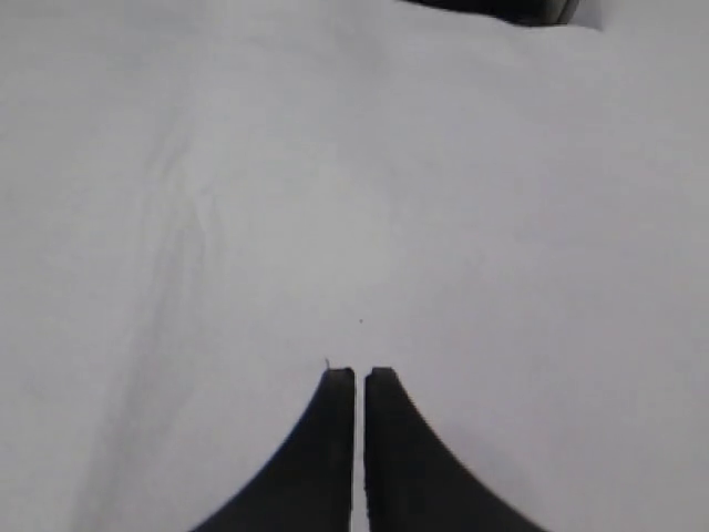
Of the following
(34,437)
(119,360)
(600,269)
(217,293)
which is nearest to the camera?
(34,437)

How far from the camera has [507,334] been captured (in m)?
0.234

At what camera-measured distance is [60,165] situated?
0.256m

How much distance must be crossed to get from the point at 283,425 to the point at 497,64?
10.39 inches

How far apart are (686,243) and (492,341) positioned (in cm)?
13.1

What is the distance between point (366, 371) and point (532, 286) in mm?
168

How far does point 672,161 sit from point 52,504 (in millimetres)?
343

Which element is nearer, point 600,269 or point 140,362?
point 140,362

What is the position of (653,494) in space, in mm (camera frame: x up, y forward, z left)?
(-93, 198, -107)

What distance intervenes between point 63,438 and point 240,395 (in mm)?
59

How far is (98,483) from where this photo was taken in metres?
0.176

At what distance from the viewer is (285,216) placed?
257mm

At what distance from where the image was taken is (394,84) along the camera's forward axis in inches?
12.73

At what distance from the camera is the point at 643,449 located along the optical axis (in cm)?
20.9

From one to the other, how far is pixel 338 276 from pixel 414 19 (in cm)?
21.6

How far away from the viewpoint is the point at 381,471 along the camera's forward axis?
2.93 inches

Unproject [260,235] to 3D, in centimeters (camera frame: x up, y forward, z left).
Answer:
(0.2, 24.9, 4.6)

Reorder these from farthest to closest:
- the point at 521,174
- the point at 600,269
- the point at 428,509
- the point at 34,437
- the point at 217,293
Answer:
the point at 521,174 → the point at 600,269 → the point at 217,293 → the point at 34,437 → the point at 428,509

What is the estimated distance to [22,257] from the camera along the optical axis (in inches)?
8.71

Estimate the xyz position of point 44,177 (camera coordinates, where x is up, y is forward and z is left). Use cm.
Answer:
(2.9, 25.0, 14.5)

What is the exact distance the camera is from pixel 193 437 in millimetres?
190

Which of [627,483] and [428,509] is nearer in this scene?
[428,509]

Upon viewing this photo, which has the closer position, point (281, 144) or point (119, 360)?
point (119, 360)
